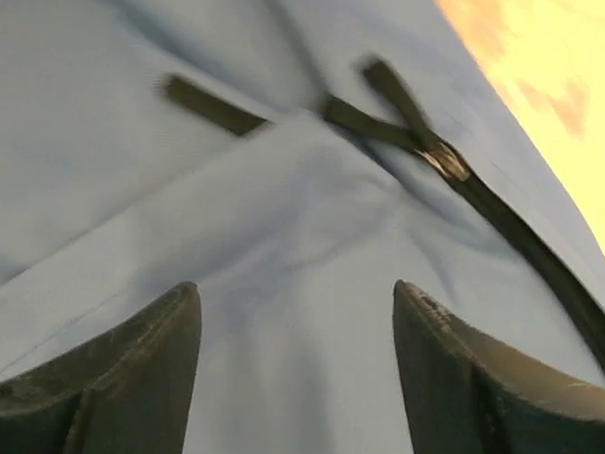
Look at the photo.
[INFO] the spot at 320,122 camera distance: 0.21m
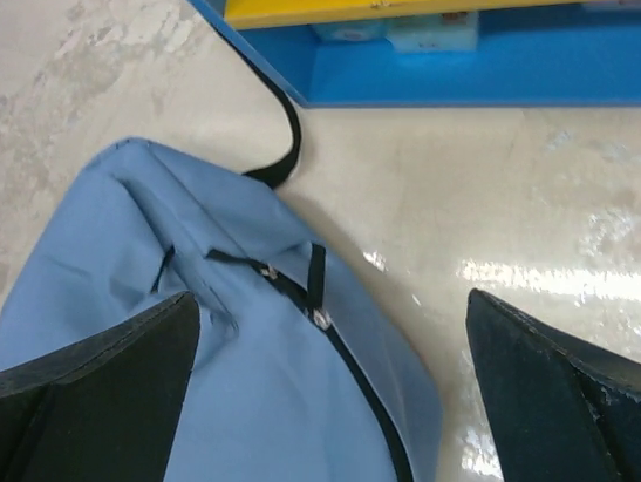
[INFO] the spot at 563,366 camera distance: 0.08m
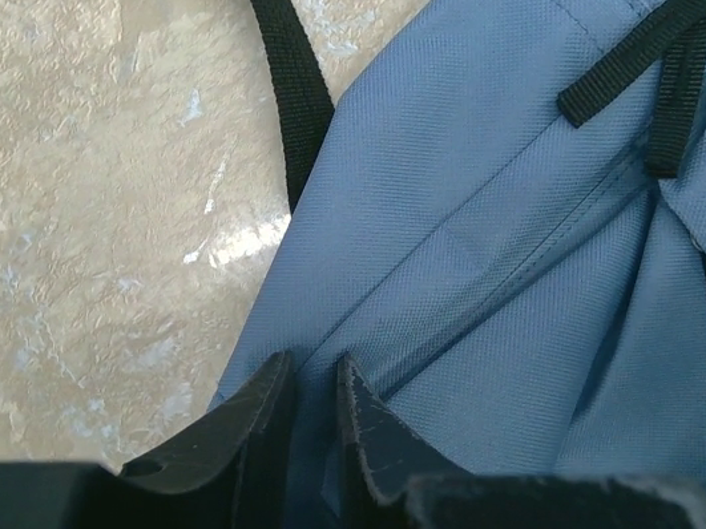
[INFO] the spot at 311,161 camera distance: 0.16m
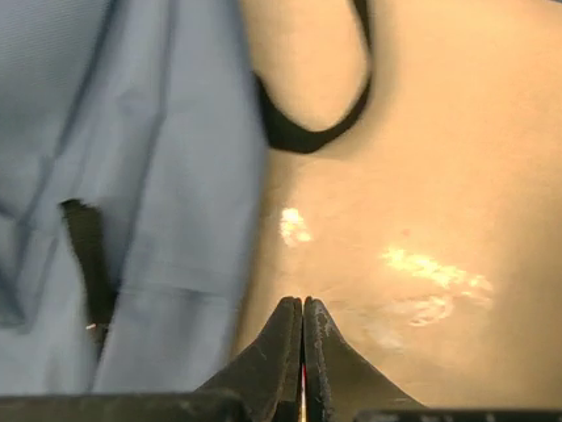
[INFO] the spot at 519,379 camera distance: 0.22m
